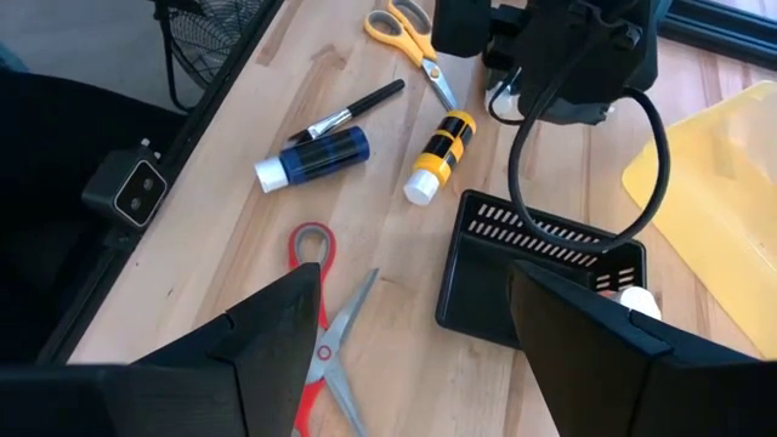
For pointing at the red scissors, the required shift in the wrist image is down.
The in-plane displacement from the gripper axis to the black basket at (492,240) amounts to 8.4 centimeters right and 8.8 centimeters down.
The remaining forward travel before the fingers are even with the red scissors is 13.7 centimeters.
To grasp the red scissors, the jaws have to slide left.
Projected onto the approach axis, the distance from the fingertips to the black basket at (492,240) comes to 22.6 centimeters.
